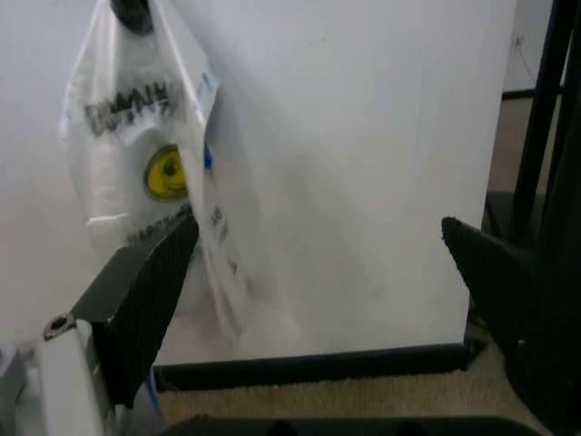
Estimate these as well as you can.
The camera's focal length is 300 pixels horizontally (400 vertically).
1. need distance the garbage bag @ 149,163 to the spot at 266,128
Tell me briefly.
Roughly 18 cm in a straight line.
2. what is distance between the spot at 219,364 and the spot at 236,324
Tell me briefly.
Straight line: 21 cm.
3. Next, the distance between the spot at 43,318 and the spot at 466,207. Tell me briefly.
They're about 80 cm apart.
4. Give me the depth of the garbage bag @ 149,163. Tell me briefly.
43 cm from the camera.
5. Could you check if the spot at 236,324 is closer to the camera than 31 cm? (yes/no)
No
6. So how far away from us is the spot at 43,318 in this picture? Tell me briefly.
Somewhere near 58 cm.
